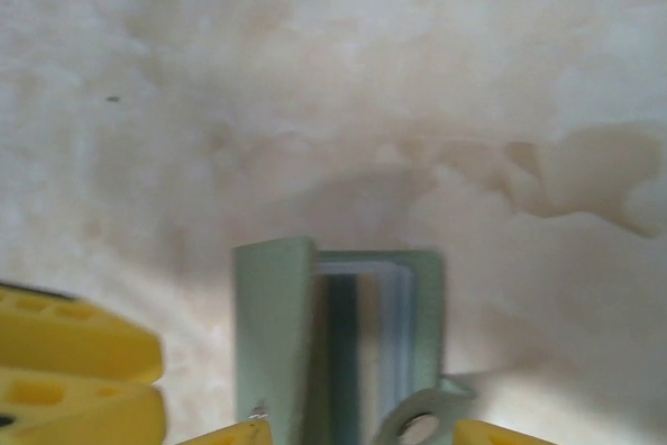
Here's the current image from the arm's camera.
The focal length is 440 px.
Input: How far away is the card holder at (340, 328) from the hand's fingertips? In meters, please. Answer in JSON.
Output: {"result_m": 0.068}
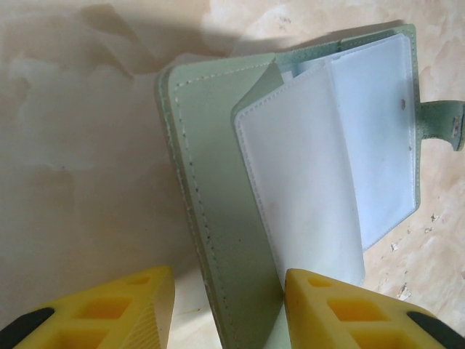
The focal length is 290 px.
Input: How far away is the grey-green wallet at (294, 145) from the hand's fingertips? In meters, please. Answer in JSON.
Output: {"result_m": 0.050}
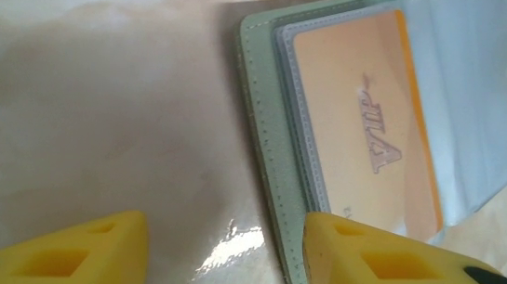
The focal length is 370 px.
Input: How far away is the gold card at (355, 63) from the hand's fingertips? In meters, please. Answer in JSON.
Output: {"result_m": 0.065}
